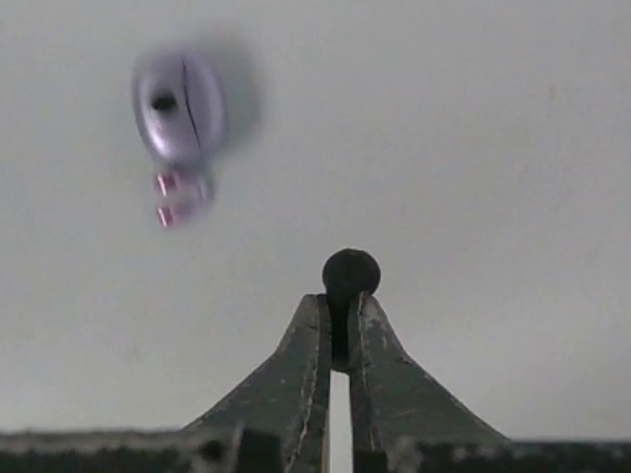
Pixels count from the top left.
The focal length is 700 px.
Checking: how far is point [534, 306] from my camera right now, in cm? The camera is 42.3 cm from point [534, 306].
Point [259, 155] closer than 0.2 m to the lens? Nope
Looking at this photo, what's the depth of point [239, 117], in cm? Looks like 39.9 cm.
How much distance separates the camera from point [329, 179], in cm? Estimated at 40.6 cm.
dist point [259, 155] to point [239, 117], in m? Looks like 0.024 m.
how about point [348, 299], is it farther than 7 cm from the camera Yep
